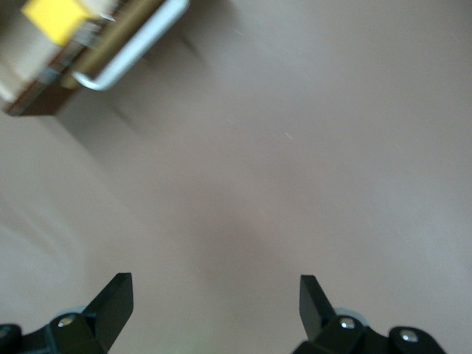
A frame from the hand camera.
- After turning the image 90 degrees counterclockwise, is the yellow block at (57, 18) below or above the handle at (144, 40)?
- Below.
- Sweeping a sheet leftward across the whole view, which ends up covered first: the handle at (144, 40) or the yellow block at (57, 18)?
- The handle.
